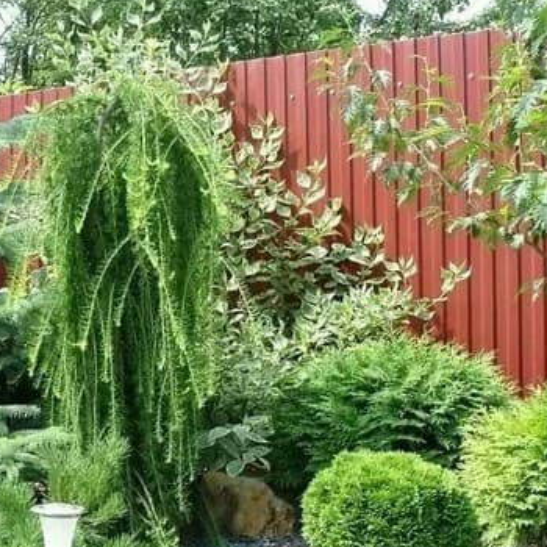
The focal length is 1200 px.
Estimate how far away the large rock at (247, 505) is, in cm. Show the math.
Edge pixels: (204, 501), (295, 515)
Physical size: about 37.9 cm
Apparent size = sqrt((295 - 204)^2 + (515 - 501)^2) = 92 px
Depth = focal length * physical size / apparent size = 1200 * 37.9 / 92 = 494.3 cm
